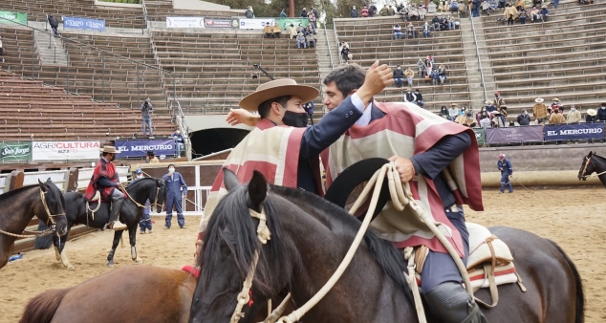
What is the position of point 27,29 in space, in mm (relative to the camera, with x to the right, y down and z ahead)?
(-14127, -6790, 26659)

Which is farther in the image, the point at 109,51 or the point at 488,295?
the point at 109,51

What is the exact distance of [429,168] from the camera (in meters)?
2.34

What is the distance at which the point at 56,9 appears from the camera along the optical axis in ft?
103

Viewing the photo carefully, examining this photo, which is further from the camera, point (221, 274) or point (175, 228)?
point (175, 228)

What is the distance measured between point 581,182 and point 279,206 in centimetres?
1887

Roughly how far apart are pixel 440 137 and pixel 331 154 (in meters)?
0.64

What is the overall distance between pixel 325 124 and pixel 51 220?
7649 millimetres

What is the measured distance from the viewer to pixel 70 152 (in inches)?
733

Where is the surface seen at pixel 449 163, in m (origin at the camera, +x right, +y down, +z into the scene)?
(0.73, 0.01, 2.55)

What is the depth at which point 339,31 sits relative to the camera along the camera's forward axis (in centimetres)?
3201

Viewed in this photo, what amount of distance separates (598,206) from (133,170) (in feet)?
44.4

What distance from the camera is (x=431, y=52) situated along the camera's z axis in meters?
29.2

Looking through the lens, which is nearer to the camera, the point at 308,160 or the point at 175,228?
the point at 308,160

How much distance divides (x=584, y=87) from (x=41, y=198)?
2437cm

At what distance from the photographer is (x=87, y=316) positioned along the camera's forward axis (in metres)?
2.84

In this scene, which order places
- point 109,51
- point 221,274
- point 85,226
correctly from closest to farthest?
point 221,274
point 85,226
point 109,51

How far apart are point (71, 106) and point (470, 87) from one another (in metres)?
19.4

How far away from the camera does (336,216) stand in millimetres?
2210

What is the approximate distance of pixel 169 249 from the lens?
34.8 ft

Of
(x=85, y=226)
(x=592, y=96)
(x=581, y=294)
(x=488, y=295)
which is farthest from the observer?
(x=592, y=96)

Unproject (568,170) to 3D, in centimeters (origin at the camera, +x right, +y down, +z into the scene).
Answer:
(970, 33, 1859)

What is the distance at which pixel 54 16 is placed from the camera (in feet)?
89.9
